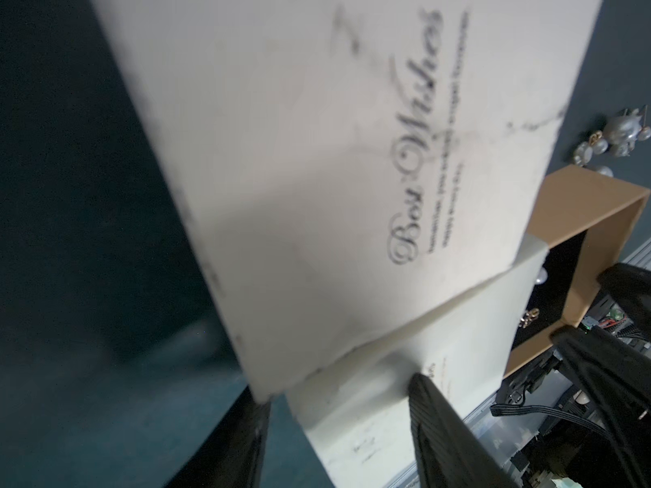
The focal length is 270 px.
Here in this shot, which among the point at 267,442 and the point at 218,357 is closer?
the point at 218,357

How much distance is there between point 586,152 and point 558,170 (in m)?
0.017

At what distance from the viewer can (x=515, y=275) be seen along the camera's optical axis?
7.7 centimetres

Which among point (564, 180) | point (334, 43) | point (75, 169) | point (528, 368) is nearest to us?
point (334, 43)

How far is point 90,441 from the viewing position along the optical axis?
0.309 feet

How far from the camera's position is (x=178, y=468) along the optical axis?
0.117 meters

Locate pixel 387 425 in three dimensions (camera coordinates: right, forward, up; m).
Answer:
(0.021, 0.091, -0.057)

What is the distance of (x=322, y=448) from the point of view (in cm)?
8.1

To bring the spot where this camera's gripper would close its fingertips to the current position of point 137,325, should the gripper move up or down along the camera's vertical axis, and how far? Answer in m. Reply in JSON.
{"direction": "up", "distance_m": 0.027}

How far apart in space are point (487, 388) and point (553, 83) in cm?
12.1

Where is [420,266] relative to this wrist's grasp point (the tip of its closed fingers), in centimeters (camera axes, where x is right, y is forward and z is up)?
(1.5, -3.6, 4.4)

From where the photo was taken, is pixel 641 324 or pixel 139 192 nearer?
pixel 139 192

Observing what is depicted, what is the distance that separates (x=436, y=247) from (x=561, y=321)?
0.556ft

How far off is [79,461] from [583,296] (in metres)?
0.237

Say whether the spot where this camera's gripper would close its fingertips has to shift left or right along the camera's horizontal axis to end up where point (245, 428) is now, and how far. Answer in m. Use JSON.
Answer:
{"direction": "left", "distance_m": 0.027}

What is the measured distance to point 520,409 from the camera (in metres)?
0.281

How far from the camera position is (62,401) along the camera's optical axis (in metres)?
0.084

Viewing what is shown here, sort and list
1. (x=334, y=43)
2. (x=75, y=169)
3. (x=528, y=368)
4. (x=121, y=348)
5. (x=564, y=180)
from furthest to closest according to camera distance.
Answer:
(x=528, y=368), (x=564, y=180), (x=121, y=348), (x=75, y=169), (x=334, y=43)

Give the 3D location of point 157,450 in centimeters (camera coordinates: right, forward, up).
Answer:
(-6.3, 10.8, -7.3)

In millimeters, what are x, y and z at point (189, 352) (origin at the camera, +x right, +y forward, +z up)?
(-45, 94, -34)

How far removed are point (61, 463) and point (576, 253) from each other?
8.94 inches

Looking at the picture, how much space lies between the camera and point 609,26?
0.328 ft

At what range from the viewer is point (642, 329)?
13.0 cm

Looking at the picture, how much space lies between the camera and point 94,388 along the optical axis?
0.281 feet

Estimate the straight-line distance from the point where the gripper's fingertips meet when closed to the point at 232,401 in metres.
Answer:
0.048

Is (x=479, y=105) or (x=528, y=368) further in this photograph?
(x=528, y=368)

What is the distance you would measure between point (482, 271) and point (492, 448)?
0.457 m
